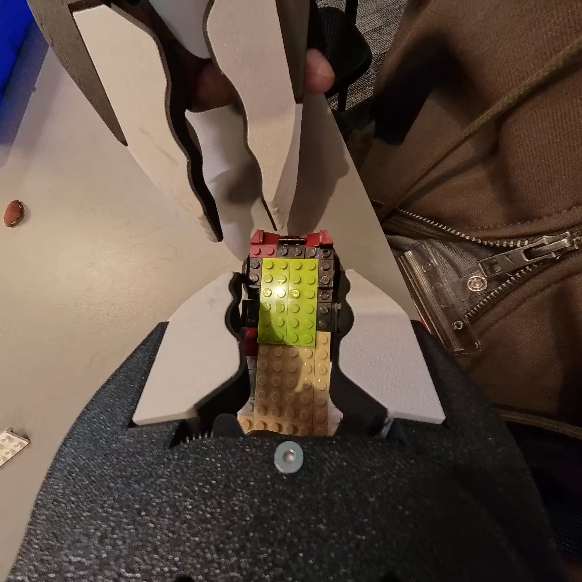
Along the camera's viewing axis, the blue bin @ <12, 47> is 197 millimetres out.
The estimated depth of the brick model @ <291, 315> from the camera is 134 millimetres.
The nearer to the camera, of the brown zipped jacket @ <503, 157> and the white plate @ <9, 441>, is the brown zipped jacket.
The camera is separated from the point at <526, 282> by 115 millimetres.
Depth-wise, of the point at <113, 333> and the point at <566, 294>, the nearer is the point at <566, 294>.
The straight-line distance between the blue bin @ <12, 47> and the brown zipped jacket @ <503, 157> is 358 millimetres.
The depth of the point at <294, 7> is 86 millimetres.
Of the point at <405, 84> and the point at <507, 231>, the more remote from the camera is the point at <405, 84>.
